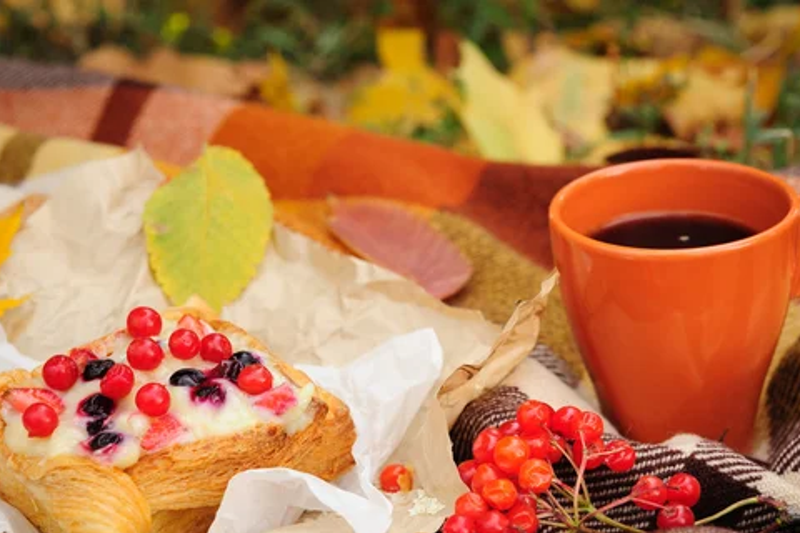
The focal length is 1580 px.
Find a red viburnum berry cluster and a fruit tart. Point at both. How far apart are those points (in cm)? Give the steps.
Red viburnum berry cluster: at (542, 493), depth ≈ 51.7 cm
Fruit tart: at (152, 433), depth ≈ 50.3 cm
Gap in the image plane ≈ 12.7 cm
Depth gap = 51.7 − 50.3 = 1.4 cm
Total distance = √(gap in the image plane² + depth gap²) = √(12.7² + 1.4²) = 12.8 cm
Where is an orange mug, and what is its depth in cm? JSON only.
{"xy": [694, 297], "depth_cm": 52.2}
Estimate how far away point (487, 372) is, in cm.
56.3
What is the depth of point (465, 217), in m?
0.703
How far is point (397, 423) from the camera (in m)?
0.556
